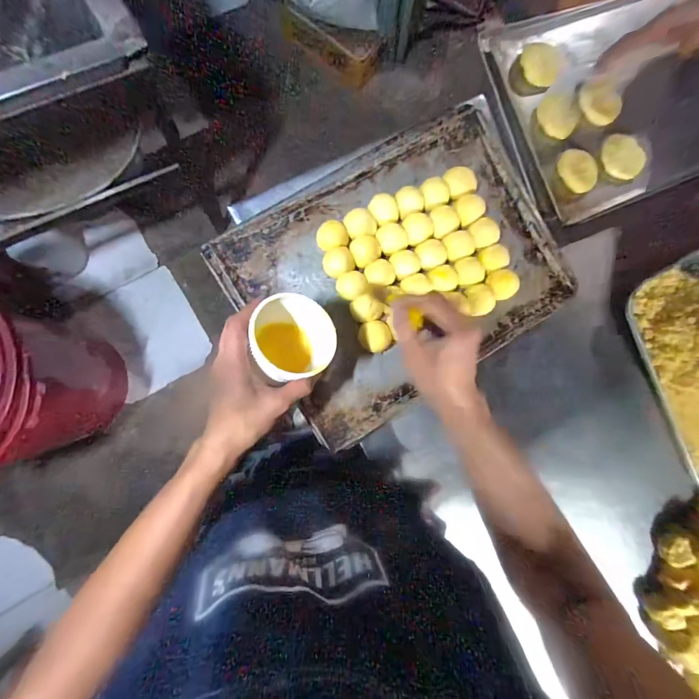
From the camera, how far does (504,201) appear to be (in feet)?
1.81

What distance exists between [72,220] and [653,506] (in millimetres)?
1698

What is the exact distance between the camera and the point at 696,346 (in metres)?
0.57

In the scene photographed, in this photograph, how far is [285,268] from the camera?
49.5 centimetres

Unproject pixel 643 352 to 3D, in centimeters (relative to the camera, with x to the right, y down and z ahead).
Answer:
(50.6, 0.5, 60.3)

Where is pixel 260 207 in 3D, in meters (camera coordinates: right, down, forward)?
(-0.127, -0.202, 0.499)

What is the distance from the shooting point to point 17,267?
1.08 metres

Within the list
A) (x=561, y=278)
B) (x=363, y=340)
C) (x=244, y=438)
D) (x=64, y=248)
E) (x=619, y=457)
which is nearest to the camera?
(x=244, y=438)

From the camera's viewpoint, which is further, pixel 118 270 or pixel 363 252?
pixel 118 270

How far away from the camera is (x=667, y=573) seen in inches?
23.41

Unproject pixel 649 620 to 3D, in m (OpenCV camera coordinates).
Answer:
(0.508, 0.459, 0.594)

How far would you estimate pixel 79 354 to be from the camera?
1267 mm

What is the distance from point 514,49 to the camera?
1.901ft

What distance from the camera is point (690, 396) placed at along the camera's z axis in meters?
0.60

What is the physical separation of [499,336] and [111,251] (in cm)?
135.4

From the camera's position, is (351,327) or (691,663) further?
(691,663)

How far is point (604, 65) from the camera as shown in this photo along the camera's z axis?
1.910 ft

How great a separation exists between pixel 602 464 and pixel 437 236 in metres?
0.52

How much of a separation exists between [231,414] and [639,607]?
30.13 inches

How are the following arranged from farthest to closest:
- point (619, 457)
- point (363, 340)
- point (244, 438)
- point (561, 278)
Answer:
point (619, 457)
point (561, 278)
point (363, 340)
point (244, 438)

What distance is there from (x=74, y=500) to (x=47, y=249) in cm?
88.0

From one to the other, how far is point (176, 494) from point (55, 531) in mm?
1364

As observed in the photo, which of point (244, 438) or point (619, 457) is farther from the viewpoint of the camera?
point (619, 457)
